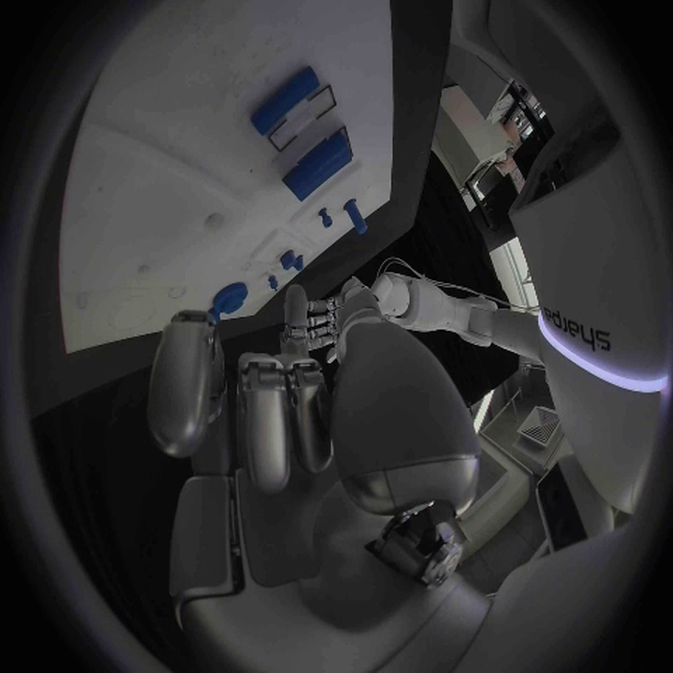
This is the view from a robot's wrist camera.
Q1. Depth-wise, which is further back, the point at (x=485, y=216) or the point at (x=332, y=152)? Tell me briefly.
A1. It's the point at (x=485, y=216).

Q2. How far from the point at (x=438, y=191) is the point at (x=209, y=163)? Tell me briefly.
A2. Just about 1.51 metres.

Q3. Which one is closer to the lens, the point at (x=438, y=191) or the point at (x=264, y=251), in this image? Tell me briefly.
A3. I'd say the point at (x=264, y=251).

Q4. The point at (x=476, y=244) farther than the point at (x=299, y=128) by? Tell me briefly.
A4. Depth difference is 0.96 metres.

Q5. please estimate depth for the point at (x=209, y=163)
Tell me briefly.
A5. Maybe 0.10 metres.

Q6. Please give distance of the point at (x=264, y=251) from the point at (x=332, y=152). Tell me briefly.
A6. My estimate is 0.15 metres.

